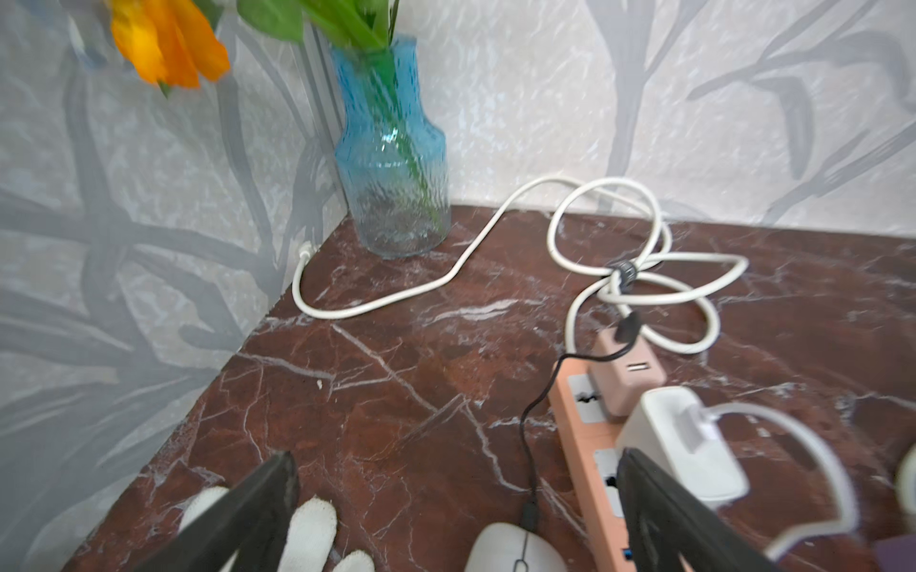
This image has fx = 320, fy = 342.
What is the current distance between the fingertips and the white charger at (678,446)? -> 0.111 meters
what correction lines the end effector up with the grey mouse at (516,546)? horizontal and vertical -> right 0.033 meters, then down 0.112 meters
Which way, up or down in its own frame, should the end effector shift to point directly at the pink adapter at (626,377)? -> down
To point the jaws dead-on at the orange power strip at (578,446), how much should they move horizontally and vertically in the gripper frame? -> right 0.075 meters, then down 0.084 meters
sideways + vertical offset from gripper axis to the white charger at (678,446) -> right 0.099 meters, then down 0.037 meters
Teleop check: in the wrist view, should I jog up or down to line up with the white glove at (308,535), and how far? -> down 0.131 meters
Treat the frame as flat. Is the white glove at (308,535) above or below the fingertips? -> below
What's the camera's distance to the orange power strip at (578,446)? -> 0.198 meters
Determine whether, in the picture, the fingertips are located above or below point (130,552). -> above
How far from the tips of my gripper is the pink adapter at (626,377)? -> 0.126 meters
